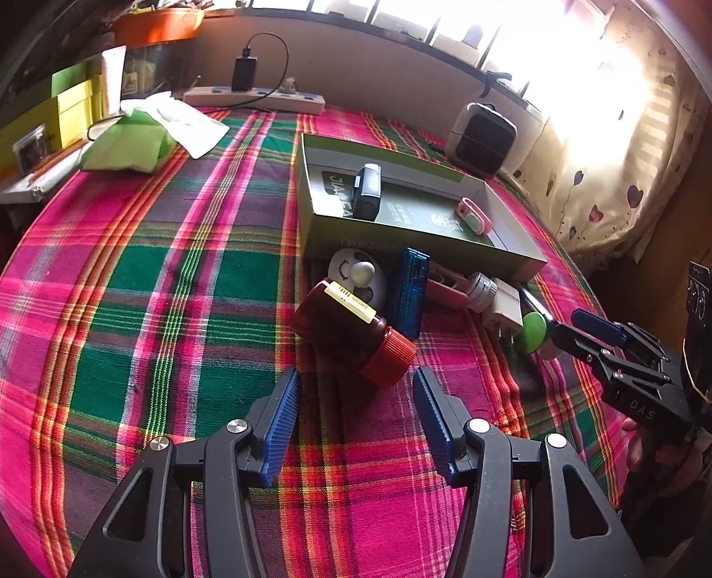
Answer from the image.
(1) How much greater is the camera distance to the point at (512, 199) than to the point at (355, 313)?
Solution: 334 millimetres.
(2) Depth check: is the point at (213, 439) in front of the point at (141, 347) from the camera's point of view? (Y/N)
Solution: Y.
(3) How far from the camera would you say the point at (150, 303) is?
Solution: 122 millimetres.
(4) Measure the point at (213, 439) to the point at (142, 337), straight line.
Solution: 85 millimetres.
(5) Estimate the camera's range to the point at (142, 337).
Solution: 110 millimetres.
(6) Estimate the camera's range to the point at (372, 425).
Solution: 125 millimetres.
